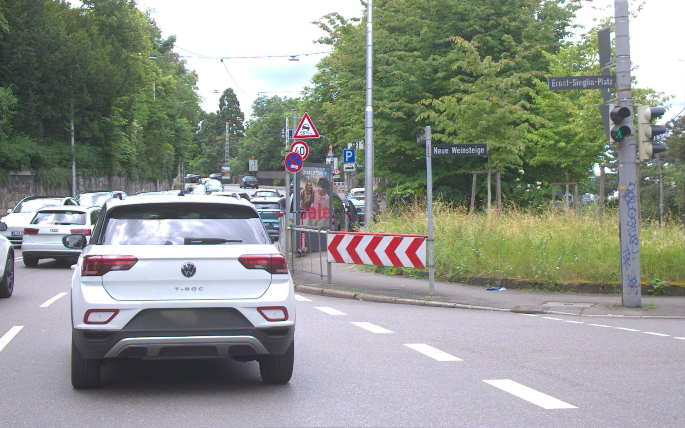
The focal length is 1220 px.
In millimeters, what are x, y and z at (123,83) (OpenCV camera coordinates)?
(-11781, -6809, 66566)

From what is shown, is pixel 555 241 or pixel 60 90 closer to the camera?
pixel 555 241

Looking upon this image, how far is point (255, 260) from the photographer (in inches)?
351

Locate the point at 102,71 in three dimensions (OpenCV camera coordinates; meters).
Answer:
(-12.38, -7.14, 63.67)

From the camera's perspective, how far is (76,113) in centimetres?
6077

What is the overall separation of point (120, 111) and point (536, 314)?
53457 mm

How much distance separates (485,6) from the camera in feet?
121

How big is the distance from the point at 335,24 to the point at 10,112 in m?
15.5

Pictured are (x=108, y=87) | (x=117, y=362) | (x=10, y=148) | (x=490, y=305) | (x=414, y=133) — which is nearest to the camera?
(x=117, y=362)

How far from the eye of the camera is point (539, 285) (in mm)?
21120

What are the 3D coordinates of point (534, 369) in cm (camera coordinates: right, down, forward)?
(178, 145, 1119)

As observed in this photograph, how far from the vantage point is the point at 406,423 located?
327 inches

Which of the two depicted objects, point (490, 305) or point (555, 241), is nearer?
point (490, 305)

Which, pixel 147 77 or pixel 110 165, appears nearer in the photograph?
pixel 110 165

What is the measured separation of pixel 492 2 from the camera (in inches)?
1510

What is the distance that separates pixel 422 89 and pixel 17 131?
18.1 meters

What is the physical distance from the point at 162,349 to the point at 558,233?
55.3 ft

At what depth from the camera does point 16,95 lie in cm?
5050

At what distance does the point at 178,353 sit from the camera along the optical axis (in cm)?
869

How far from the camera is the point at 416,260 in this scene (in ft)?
66.4

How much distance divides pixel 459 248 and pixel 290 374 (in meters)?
14.0

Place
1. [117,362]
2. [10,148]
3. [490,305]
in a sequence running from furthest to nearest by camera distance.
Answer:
[10,148]
[490,305]
[117,362]

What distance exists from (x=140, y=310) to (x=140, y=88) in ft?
213
